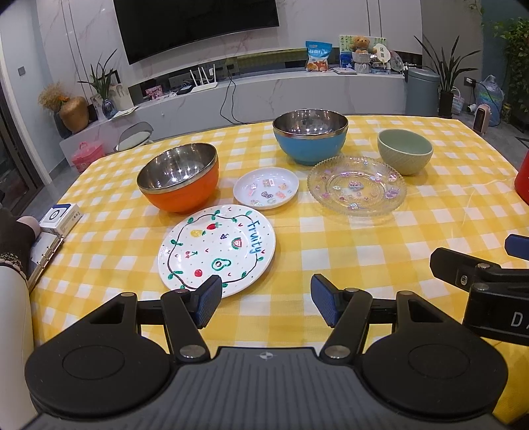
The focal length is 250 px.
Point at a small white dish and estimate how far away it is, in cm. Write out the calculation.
Pixel: (266, 188)
Opposite edges: (232, 193), (298, 183)
Apparent span = √((298 − 232)² + (193 − 183)²) = 67 px
Real span ≈ 9.9 cm
Distance from the camera = focal length × real span / apparent span = 250 × 9.9 / 67 = 36.9 cm
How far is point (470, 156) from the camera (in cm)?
37.9
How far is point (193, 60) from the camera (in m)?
1.590
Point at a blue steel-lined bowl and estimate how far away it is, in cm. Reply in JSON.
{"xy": [310, 136], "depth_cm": 34.6}
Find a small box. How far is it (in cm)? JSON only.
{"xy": [61, 217], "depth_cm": 37.5}
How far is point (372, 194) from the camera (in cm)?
33.1
